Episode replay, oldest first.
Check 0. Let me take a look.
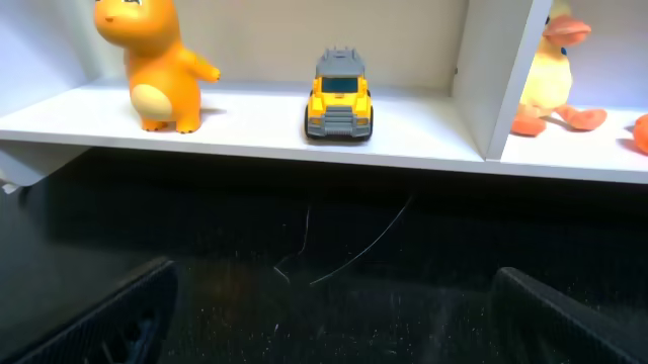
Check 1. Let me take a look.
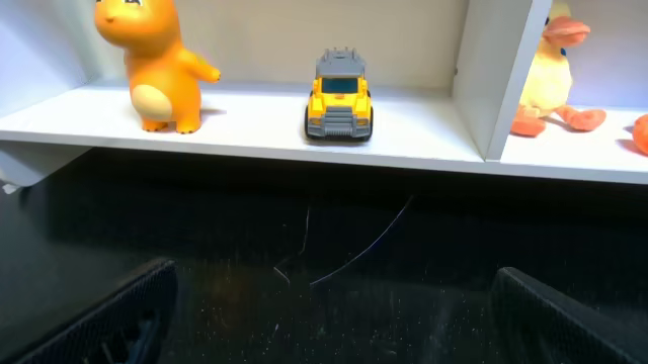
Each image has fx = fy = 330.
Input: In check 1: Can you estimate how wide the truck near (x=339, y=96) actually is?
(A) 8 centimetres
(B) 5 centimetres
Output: (B) 5 centimetres
